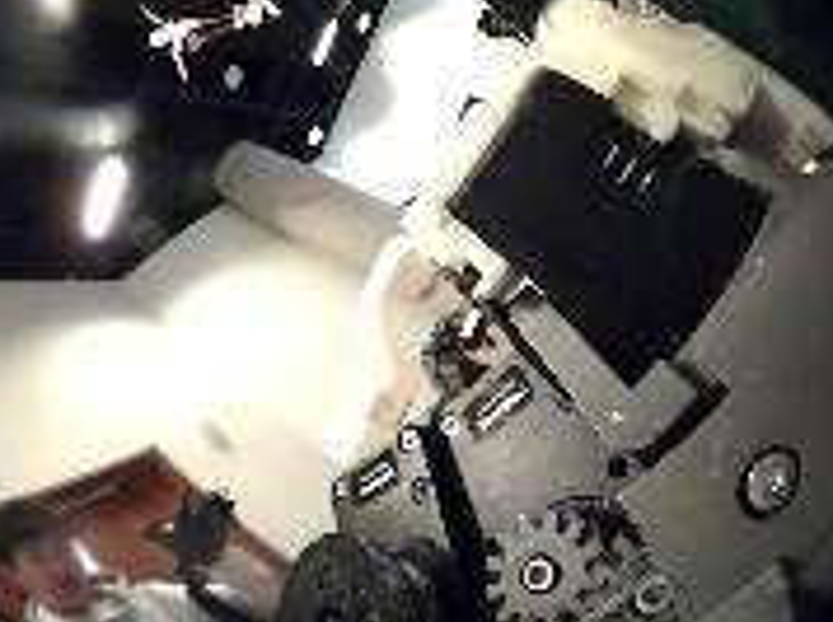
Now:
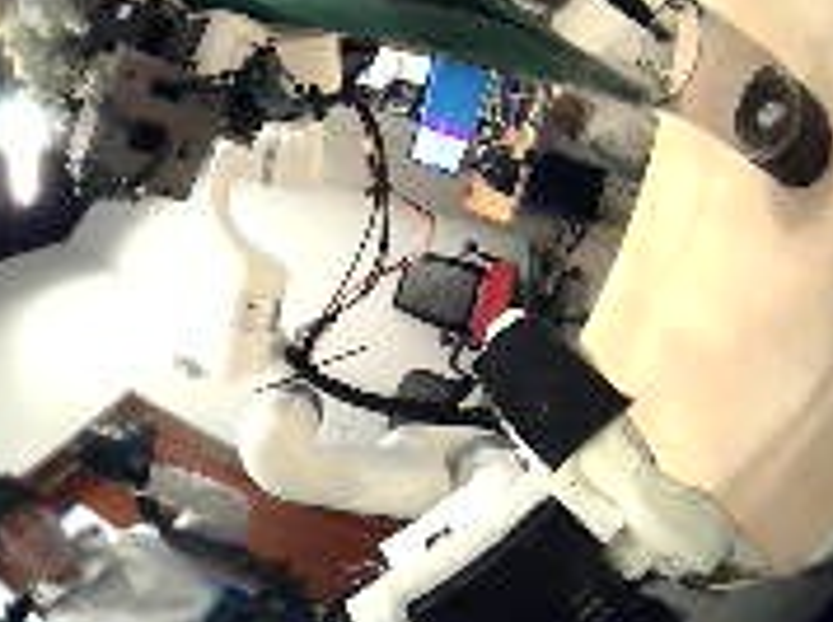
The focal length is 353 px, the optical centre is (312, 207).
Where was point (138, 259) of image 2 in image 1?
[187, 318]
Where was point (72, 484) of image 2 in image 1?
[77, 520]
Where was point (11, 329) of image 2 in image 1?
[47, 350]
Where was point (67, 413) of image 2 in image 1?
[86, 449]
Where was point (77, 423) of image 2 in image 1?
[94, 462]
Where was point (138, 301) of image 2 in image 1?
[178, 359]
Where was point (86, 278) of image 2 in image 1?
[132, 322]
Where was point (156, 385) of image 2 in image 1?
[180, 447]
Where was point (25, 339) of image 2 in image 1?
[61, 363]
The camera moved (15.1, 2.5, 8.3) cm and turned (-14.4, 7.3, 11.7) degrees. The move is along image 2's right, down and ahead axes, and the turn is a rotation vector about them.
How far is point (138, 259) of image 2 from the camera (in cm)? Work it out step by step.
Same point in image 1: (187, 318)
Lens distortion: too large to triangulate
Estimated depth ≈ 235.1 cm
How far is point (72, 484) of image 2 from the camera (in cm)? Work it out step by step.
Same point in image 1: (77, 520)
Lens distortion: too large to triangulate
Estimated depth ≈ 97.3 cm
